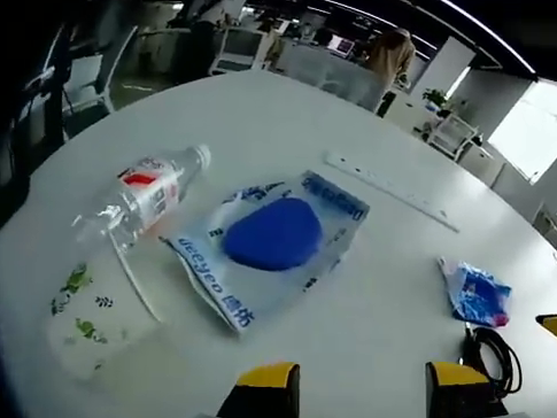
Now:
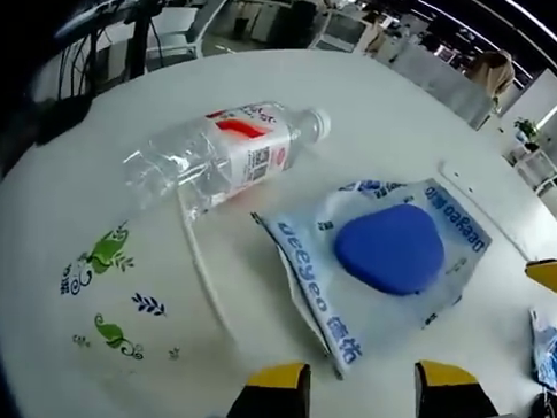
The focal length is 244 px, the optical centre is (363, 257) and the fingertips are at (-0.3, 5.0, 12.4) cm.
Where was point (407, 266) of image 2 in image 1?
[287, 247]
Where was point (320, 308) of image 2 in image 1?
[216, 291]
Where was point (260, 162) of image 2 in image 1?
[159, 199]
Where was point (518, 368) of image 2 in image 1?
[435, 311]
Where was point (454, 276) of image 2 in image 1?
[334, 244]
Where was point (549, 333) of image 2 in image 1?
[460, 274]
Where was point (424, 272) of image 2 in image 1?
[303, 248]
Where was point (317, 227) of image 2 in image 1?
[209, 235]
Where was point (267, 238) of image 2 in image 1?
[170, 250]
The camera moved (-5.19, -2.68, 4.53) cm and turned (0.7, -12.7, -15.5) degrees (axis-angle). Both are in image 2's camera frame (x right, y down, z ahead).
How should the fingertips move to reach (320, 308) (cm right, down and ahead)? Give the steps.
Match in image 1: (216, 291)
Lens distortion: too large to triangulate
Estimated depth ≈ 12.8 cm
Right of the camera = (x - centre x) × depth / focal length = (320 - 363) × 12.8 / 244 = -2.3 cm
Down from the camera = (y - centre y) × depth / focal length = (308 - 257) × 12.8 / 244 = 2.7 cm
Offset = (right, down, depth) - fingertips = (-2.3, 2.7, 12.8) - (-0.3, 5.0, 12.4) = (-2.0, -2.3, 0.4) cm
Between the fingers? no
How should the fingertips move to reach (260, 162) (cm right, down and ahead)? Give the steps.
Match in image 1: (159, 199)
Lens distortion: too large to triangulate
Estimated depth ≈ 13.4 cm
Right of the camera ≈ -6.4 cm
Down from the camera ≈ -5.9 cm
Offset = (right, down, depth) - fingertips = (-6.4, -5.9, 13.4) - (-0.3, 5.0, 12.4) = (-6.1, -10.9, 1.0) cm
Between the fingers? no
